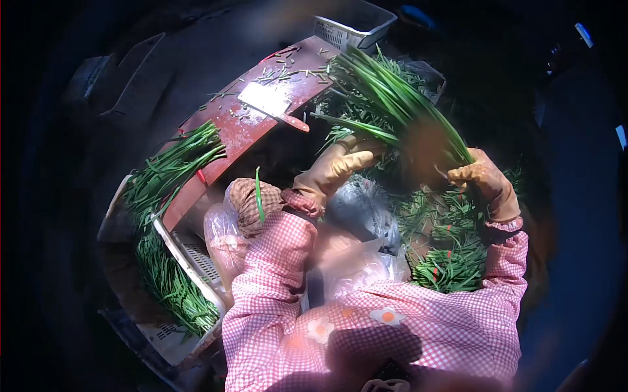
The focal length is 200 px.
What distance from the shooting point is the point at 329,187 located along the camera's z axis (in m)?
0.34

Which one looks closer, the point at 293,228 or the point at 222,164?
the point at 293,228

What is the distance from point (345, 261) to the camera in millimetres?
393

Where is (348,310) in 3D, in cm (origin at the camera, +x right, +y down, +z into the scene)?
(2.9, 15.6, 24.2)

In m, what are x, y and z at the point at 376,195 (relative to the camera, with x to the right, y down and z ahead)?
(0.205, -0.001, 0.822)

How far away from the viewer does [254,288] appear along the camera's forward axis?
0.939ft

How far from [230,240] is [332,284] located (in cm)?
25.0

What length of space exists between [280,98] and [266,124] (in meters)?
0.10

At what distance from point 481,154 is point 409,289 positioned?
0.26 metres

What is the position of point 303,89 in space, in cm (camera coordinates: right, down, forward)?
(-7.8, -36.0, 60.6)

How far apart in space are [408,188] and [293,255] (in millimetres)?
761

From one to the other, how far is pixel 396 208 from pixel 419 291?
0.64m

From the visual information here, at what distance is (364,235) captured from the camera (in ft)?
2.17

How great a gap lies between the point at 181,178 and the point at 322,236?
1.525 ft

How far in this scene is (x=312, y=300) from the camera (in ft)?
1.09

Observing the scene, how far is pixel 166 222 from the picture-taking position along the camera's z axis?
19.22 inches

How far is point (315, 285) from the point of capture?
1.140 ft

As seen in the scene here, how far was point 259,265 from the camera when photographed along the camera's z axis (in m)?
0.29

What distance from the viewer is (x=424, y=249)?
89.0cm
